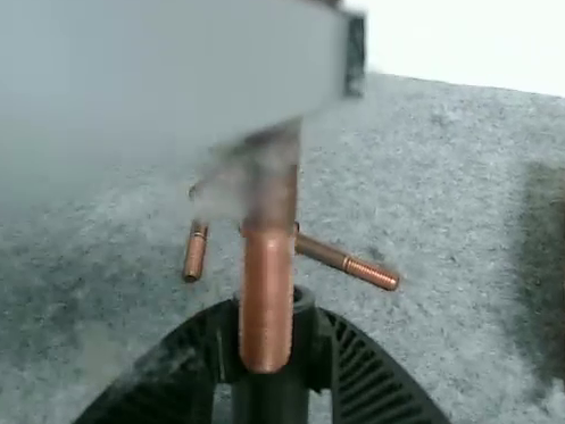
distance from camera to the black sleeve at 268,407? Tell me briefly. Looks like 11.3 cm.
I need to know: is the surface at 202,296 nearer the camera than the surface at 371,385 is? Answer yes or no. No
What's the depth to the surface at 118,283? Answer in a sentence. I'd estimate 28.1 cm.
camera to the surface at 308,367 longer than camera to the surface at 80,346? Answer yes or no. No
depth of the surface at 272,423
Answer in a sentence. It's 11.5 cm away.
